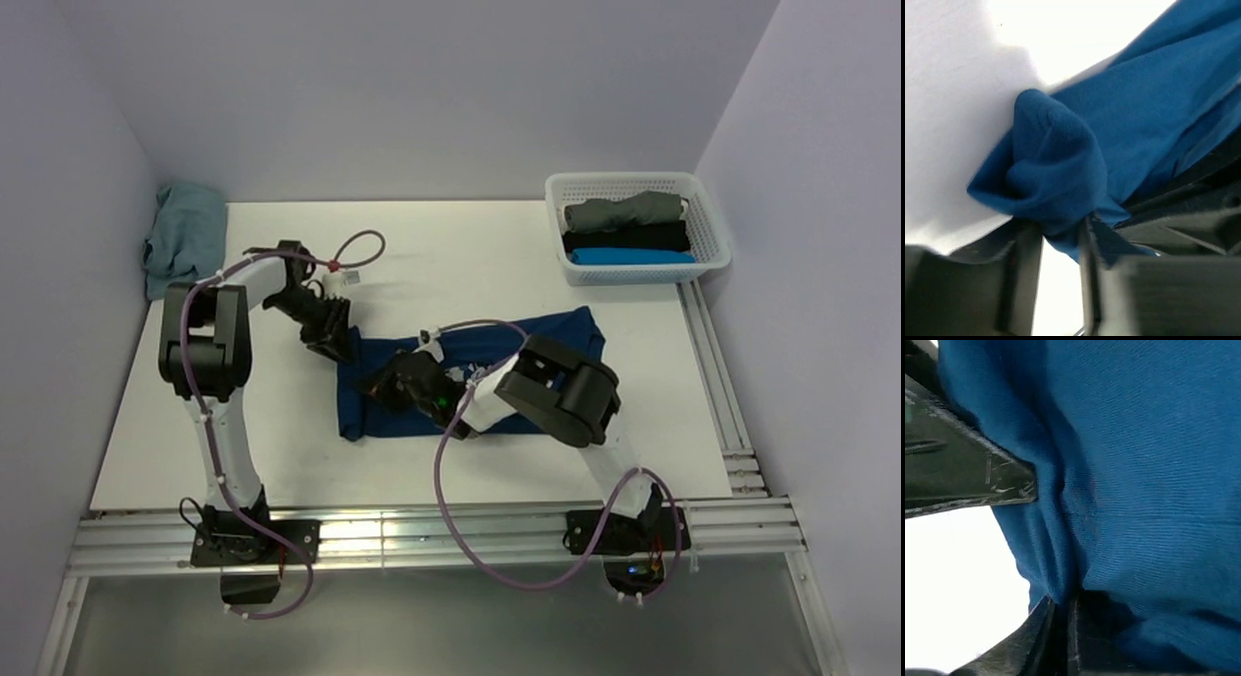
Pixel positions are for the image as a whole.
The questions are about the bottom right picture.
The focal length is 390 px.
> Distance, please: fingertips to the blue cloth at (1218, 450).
9 centimeters
